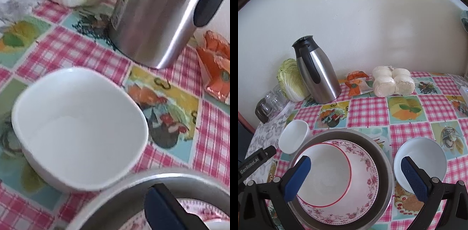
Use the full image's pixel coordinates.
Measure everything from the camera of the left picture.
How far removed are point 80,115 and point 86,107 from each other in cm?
1.5

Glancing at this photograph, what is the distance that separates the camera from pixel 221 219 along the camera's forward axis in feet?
0.571

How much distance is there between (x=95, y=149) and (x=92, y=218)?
0.103m

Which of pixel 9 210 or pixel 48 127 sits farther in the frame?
pixel 48 127

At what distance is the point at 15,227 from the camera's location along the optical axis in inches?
8.16

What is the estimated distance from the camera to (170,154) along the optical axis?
12.46 inches

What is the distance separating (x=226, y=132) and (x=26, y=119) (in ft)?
0.960

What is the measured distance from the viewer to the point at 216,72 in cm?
38.9

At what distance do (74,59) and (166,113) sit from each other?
0.462 feet

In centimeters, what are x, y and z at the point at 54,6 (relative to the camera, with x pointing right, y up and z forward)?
(-9.3, 18.1, 40.5)

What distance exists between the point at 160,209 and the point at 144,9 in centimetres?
29.1

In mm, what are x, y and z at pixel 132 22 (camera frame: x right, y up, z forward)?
(29, 128, 357)

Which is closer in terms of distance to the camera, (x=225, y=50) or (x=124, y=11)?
(x=124, y=11)

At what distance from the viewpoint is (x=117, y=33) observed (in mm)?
384

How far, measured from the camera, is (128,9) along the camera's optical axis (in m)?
0.350

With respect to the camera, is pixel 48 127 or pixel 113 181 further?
pixel 48 127

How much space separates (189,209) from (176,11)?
239 mm

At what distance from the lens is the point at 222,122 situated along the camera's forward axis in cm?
38.3

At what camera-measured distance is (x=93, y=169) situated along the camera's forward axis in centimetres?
26.3

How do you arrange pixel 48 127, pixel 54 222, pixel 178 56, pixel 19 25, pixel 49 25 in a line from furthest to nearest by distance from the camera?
1. pixel 178 56
2. pixel 49 25
3. pixel 19 25
4. pixel 48 127
5. pixel 54 222

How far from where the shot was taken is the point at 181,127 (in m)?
0.346

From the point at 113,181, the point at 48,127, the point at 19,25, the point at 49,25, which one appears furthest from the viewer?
the point at 49,25

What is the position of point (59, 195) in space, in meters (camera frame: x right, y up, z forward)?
(-0.050, -0.077, 0.239)
